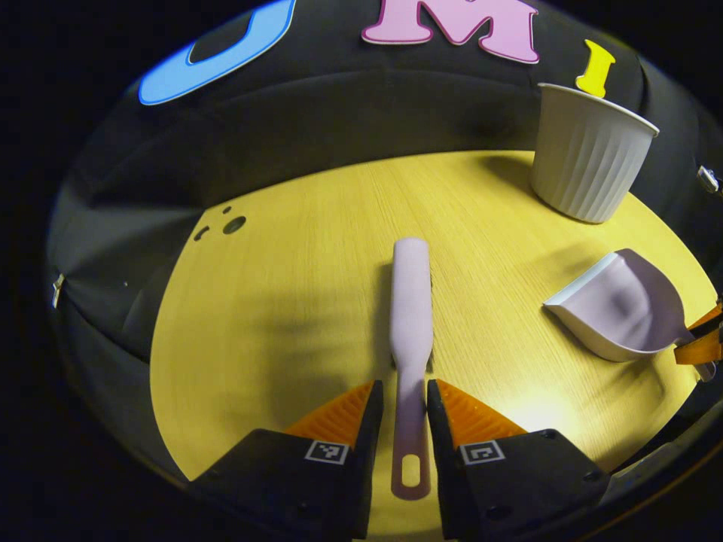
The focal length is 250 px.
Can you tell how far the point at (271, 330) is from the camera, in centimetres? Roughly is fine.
24 centimetres
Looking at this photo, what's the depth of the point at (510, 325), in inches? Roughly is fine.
7 inches
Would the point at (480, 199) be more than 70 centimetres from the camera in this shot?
no
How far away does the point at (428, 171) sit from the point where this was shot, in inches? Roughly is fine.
15 inches
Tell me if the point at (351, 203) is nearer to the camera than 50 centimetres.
yes
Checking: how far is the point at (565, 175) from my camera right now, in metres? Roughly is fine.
0.21 metres
